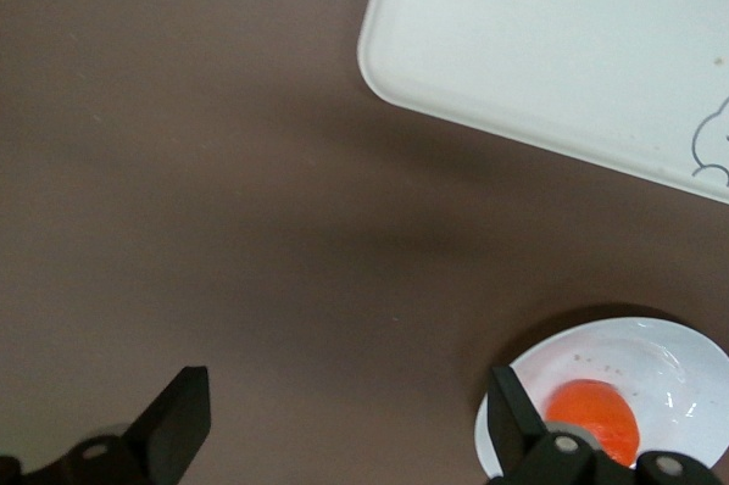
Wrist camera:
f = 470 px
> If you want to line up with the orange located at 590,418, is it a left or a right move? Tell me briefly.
Right, that's it.
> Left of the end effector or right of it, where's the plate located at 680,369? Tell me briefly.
That's right.
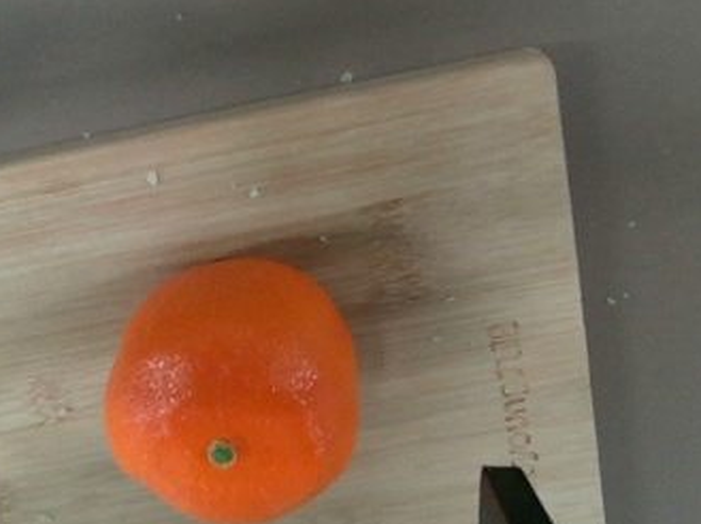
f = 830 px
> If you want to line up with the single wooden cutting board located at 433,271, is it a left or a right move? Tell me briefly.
Right, that's it.
